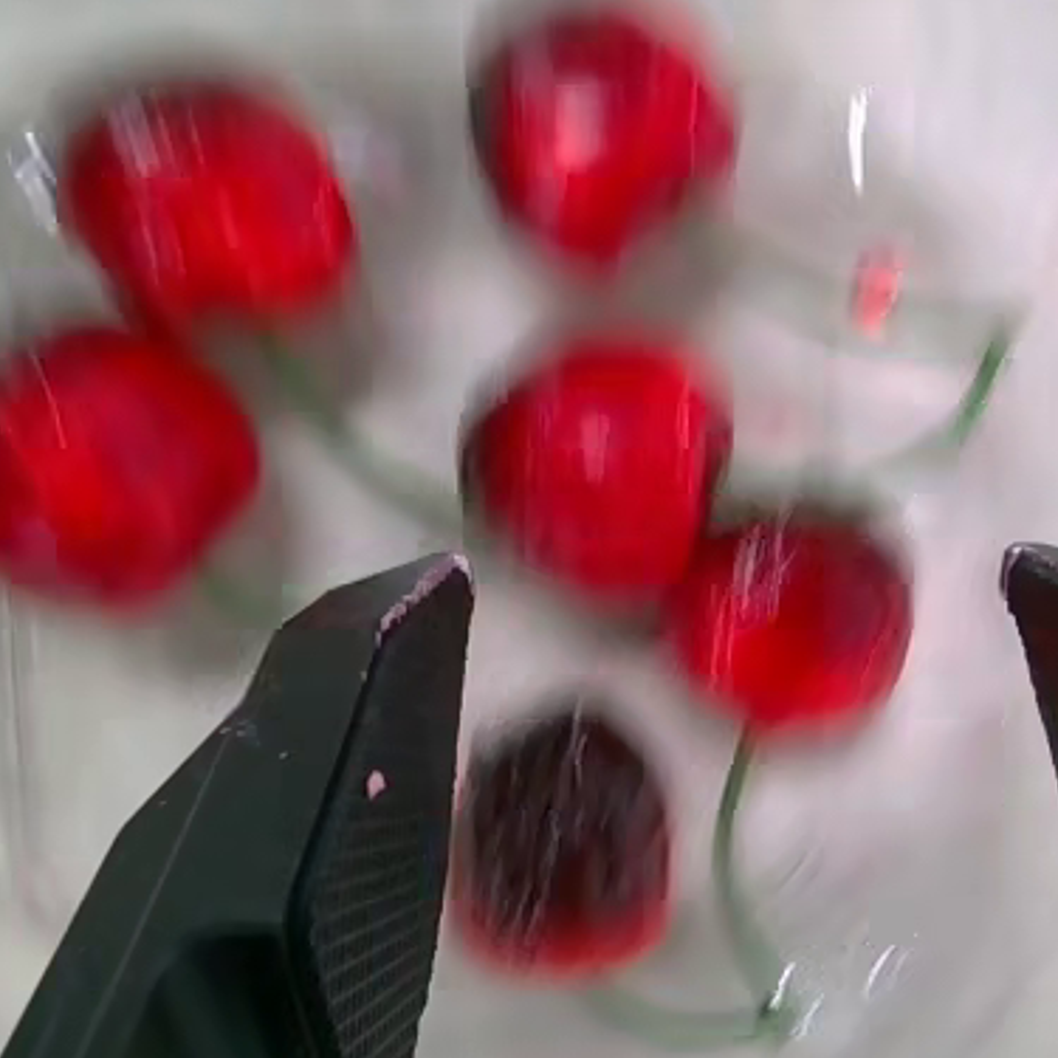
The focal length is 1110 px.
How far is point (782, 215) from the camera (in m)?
0.14
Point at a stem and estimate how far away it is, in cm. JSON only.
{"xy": [382, 472], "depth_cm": 13.5}
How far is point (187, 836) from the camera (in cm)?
6.4
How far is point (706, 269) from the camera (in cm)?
14.3
